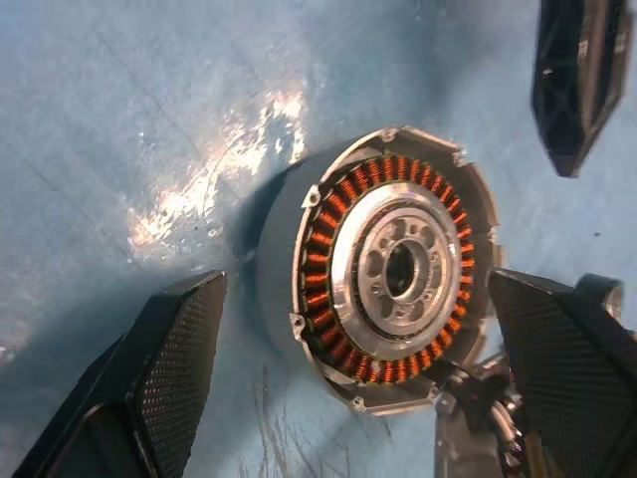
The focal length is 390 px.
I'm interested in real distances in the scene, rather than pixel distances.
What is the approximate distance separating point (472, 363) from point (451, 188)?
0.066 m

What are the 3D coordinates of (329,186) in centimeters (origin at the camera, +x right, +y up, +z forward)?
(0.4, 1.6, 12.0)

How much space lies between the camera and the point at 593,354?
0.066 m

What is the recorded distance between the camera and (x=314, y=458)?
149 mm

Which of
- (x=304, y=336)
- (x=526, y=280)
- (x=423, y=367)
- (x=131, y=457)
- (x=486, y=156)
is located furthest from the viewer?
(x=486, y=156)

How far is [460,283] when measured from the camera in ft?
0.494

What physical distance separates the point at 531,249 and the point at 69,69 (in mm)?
227

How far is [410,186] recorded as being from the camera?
13.5cm

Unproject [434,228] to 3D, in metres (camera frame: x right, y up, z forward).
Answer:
(0.043, 0.004, 0.141)

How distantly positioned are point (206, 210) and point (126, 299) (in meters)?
0.035

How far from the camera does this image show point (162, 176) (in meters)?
0.118

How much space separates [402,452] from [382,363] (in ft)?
0.220

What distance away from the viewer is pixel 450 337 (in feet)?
0.495

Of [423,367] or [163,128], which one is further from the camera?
[423,367]

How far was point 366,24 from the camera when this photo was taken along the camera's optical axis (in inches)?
6.14

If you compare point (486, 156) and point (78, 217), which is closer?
point (78, 217)

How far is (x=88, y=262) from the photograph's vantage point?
108 mm

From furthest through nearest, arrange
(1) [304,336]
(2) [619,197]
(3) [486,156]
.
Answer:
(2) [619,197], (3) [486,156], (1) [304,336]

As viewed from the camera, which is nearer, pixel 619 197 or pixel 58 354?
pixel 58 354

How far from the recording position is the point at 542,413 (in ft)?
0.266

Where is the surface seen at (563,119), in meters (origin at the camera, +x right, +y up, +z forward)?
(0.087, 0.043, 0.136)

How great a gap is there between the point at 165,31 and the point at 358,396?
0.126 meters

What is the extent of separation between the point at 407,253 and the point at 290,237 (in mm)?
47
